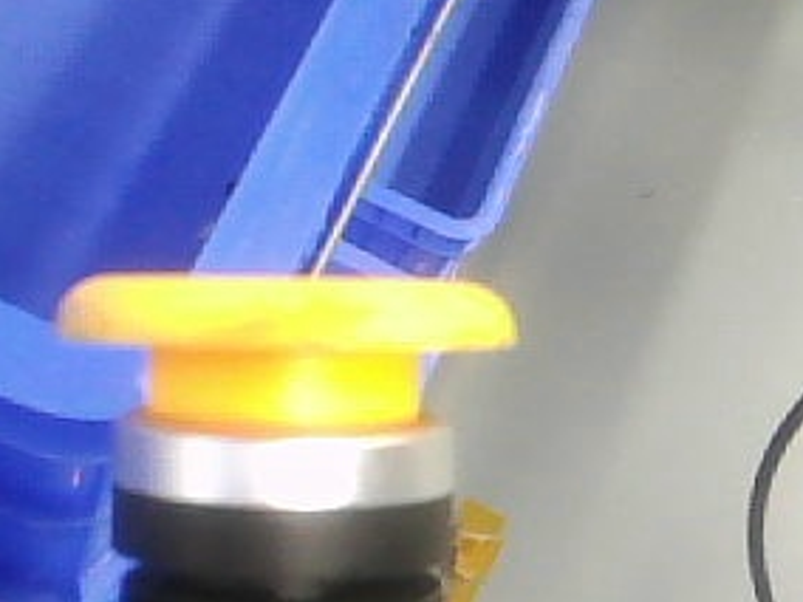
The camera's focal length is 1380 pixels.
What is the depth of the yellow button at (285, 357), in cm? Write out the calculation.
Real size: about 1.2 cm
Edge pixels: (285, 429), (287, 279)
Size in the image = sqrt((287 - 285)^2 + (429 - 279)^2) = 150 px
Depth = focal length * real size / size in the image = 1380 * 1.2 / 150 = 11.0 cm
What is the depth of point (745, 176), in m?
1.460
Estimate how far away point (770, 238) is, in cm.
142.7
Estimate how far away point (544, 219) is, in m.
1.426
